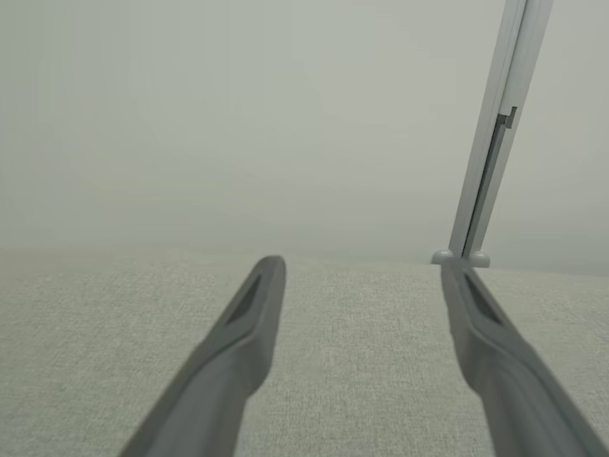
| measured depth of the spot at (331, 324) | 0.318 metres. |
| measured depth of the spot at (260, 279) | 0.097 metres. |
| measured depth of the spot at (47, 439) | 0.232 metres. |
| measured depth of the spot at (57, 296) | 0.359 metres. |
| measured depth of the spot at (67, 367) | 0.280 metres. |
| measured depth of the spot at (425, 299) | 0.357 metres. |
